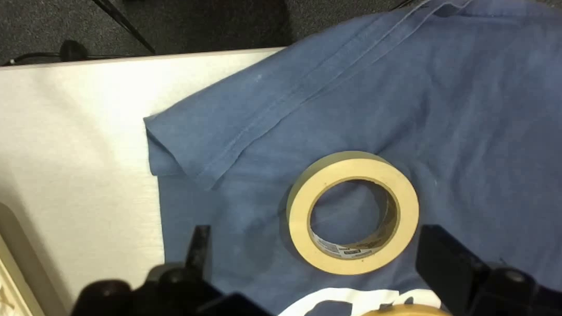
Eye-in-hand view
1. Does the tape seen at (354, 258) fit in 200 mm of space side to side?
Yes.
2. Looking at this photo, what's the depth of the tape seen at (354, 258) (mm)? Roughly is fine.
Roughly 357 mm.
